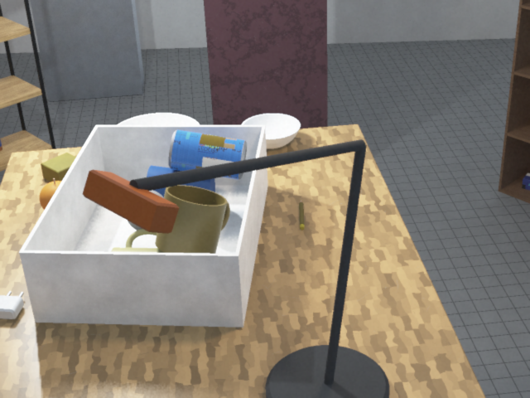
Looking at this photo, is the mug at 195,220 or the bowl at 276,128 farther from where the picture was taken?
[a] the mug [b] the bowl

[b] the bowl

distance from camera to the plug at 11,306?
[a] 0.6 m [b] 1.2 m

[b] 1.2 m

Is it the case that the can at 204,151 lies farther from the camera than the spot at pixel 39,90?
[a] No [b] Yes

[a] No

